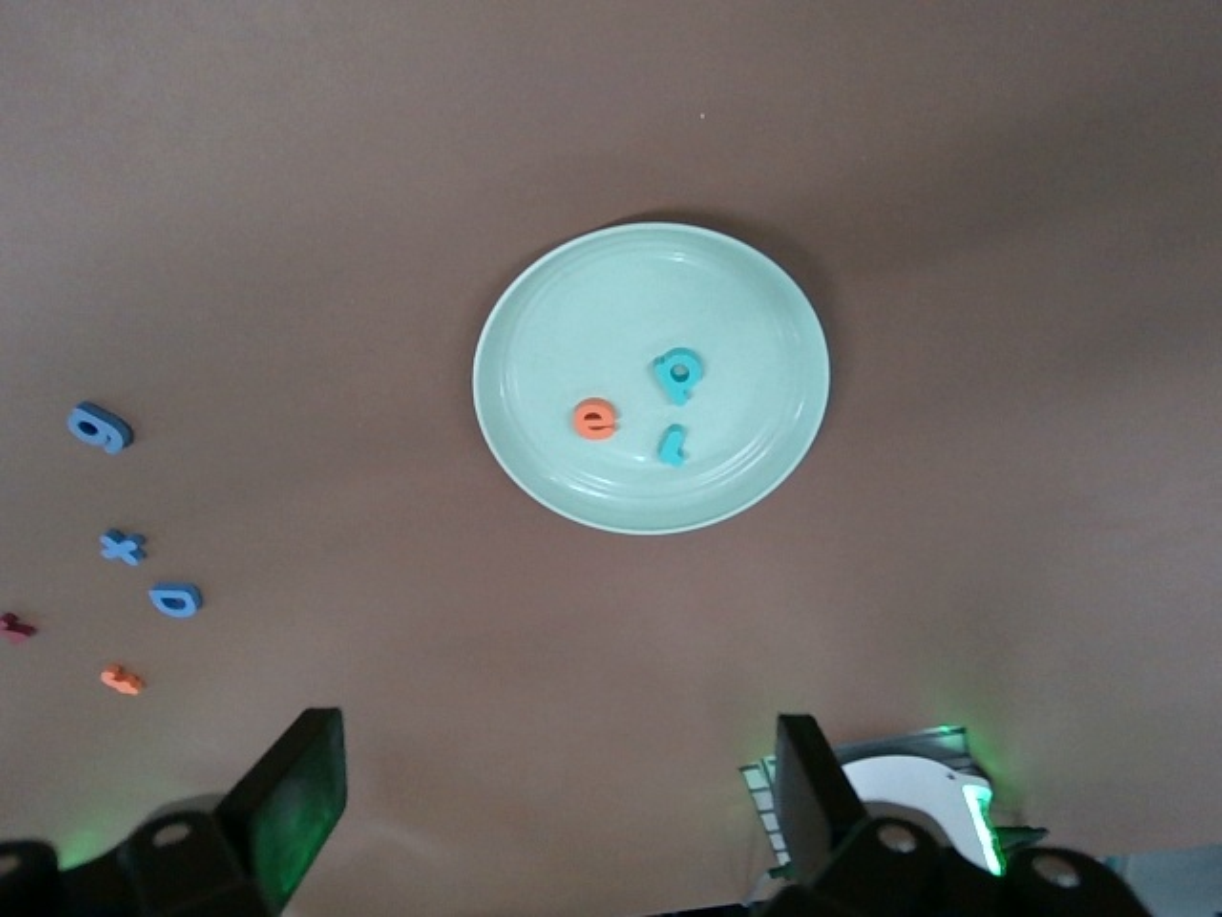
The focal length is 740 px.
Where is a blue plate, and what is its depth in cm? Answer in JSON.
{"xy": [642, 316], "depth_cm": 41.0}
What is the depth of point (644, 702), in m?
0.614
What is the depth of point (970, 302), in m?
0.405
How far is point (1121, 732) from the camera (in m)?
0.621
